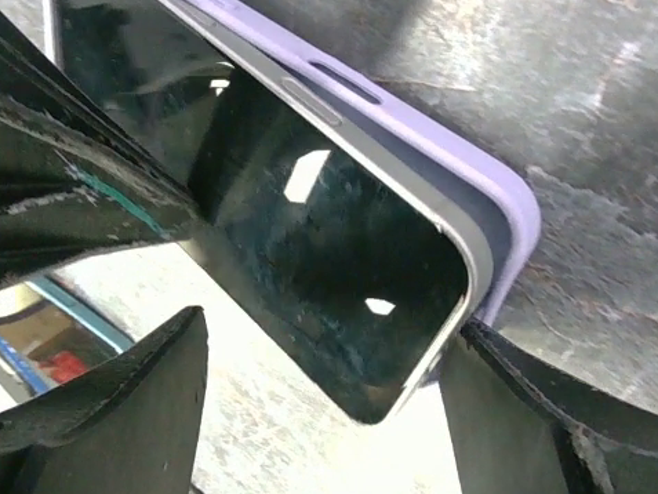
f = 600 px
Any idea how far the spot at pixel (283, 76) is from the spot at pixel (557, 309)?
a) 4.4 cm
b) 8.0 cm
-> b
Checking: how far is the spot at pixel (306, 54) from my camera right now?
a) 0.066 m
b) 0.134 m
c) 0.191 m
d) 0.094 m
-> b
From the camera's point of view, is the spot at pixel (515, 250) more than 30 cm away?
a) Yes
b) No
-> b
